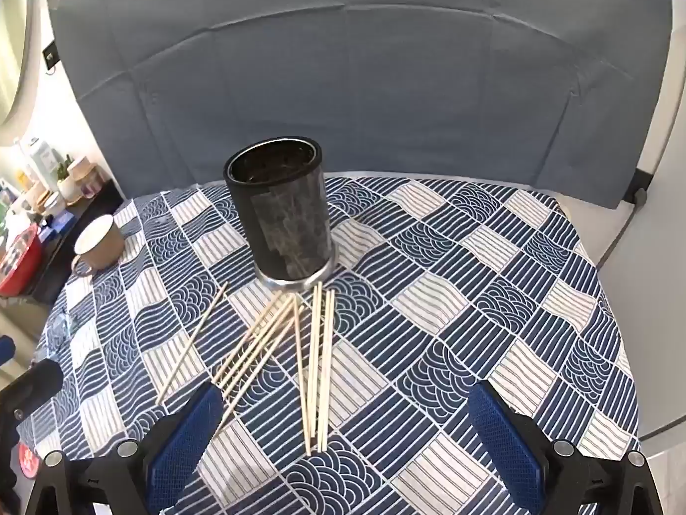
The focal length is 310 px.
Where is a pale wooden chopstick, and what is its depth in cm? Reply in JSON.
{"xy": [222, 288], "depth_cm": 40.5}
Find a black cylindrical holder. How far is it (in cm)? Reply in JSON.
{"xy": [274, 207], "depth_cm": 29.1}
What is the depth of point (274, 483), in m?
0.260
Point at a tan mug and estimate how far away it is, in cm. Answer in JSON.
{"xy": [101, 243], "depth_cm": 41.7}
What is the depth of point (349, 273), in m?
0.405
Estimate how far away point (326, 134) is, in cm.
47.2
